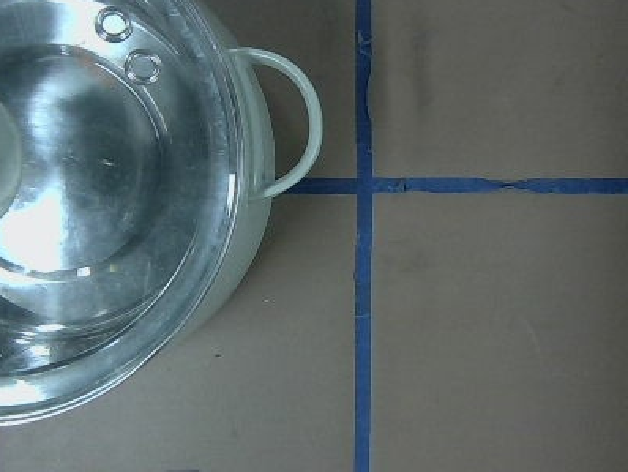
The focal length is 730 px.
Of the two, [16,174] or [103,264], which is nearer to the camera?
[16,174]

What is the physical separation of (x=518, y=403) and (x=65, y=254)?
29.1 cm

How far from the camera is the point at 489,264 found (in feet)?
1.519

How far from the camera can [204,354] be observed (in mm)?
475

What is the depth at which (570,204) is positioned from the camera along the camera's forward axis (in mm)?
458

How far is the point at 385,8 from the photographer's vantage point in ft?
1.493

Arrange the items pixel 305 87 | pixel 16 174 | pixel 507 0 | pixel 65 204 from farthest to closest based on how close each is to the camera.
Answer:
pixel 507 0, pixel 65 204, pixel 305 87, pixel 16 174

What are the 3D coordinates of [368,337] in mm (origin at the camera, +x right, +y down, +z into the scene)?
(35, 65, 470)

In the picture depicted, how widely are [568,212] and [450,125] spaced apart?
94mm

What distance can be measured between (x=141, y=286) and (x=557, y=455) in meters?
0.283

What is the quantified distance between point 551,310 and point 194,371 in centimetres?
23.1

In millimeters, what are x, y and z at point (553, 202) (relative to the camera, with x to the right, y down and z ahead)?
(152, -21, 459)

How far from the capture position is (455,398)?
47.0cm

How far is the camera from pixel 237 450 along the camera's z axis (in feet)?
1.569

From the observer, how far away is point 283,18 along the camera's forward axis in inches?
18.04

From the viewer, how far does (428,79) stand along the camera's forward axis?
45.7 cm

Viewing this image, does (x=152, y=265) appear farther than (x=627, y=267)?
No
